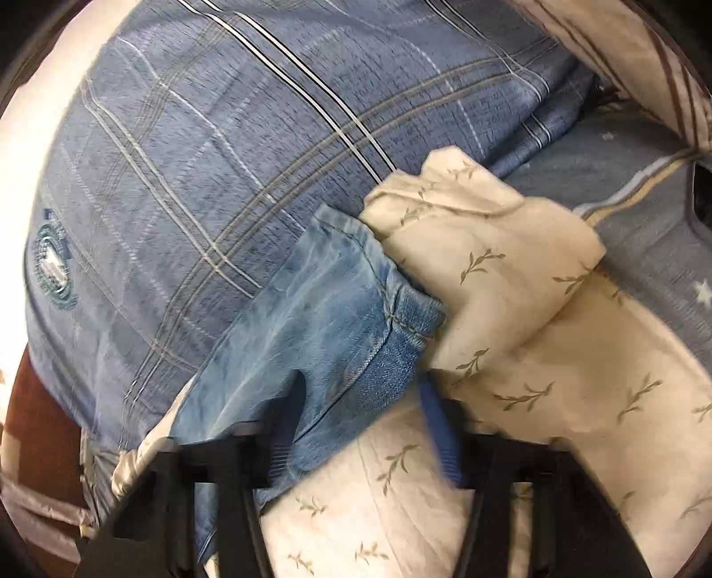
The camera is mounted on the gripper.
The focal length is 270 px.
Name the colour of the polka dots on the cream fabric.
It has leafy sprigs, not polka dots.
How far into the scene is the spot at pixel (475, 132), counting from the camera? Tell me briefly.
Roughly 0.140m.
Work out how far the point at (512, 289) is from the camera's viewpoint. Tell me briefly.
Somewhere near 0.088m.
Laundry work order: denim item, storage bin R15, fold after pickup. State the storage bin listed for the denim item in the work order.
The denim item is listed for storage bin R15.
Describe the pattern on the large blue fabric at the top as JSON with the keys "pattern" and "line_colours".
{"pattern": "plaid", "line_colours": ["white", "grey", "black"]}
Let me know the depth of the plaid bedcover at (223, 156). Tell me briefly.
Around 0.156m.
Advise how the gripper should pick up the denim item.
Pinch a raised fold and lift slowly.
